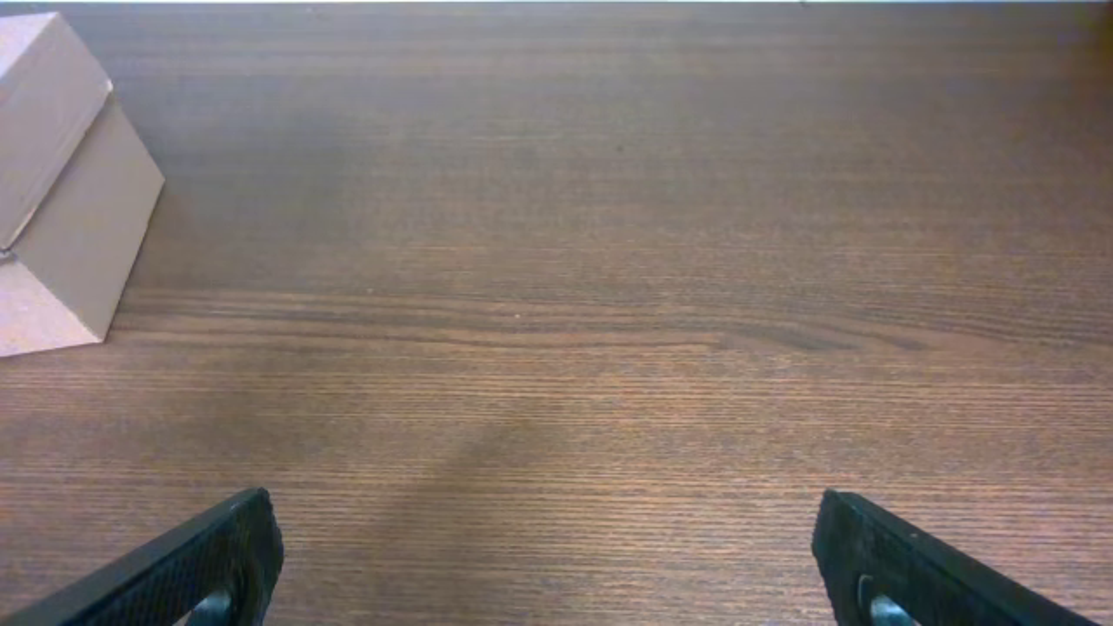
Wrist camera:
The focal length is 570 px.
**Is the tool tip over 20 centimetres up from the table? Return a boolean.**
False

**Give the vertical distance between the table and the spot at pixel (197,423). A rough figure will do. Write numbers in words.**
Zero centimetres

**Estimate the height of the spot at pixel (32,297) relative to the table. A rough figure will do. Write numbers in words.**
Four centimetres

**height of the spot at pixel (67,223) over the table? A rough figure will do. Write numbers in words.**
Five centimetres

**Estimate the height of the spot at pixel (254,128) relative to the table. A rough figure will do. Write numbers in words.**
Zero centimetres

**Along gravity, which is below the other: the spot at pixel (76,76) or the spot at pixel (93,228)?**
The spot at pixel (93,228)

